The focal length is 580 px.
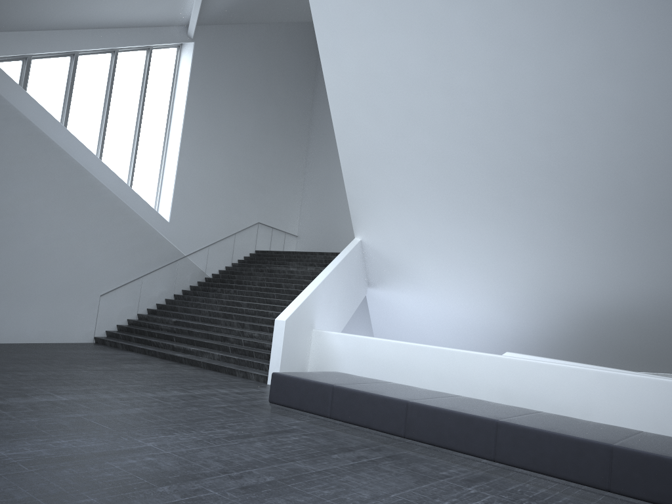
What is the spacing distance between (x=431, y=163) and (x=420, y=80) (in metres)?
2.04

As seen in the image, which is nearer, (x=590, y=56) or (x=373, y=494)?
(x=373, y=494)

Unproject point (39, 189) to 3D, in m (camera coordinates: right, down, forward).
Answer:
(-7.01, -1.46, 13.74)

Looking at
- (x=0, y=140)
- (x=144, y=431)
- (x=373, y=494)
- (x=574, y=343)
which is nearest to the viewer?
(x=373, y=494)

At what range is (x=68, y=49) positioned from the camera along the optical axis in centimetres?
1427

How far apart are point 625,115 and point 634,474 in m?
5.83

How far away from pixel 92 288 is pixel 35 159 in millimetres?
3645

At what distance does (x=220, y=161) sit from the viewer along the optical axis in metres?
20.3

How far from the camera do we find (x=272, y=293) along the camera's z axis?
16.7m

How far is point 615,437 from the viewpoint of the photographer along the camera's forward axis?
6005 mm

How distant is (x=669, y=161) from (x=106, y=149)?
13813 millimetres

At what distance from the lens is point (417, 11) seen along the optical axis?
10.3m

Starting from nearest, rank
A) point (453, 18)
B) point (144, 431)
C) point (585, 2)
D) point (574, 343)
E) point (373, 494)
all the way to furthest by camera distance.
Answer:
point (373, 494)
point (144, 431)
point (585, 2)
point (453, 18)
point (574, 343)

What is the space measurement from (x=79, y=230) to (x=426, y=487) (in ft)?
40.4

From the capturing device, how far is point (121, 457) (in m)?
5.34

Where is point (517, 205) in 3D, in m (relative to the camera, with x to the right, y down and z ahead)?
(3.71, -0.96, 11.91)

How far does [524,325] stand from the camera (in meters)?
14.6

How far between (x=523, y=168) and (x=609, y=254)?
236 cm

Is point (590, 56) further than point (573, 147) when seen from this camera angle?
No

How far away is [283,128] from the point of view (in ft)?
79.3

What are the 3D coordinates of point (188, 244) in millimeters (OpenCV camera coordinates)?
(-4817, -246, 18943)

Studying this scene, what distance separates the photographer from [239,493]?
469cm

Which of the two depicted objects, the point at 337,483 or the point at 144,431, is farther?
the point at 144,431
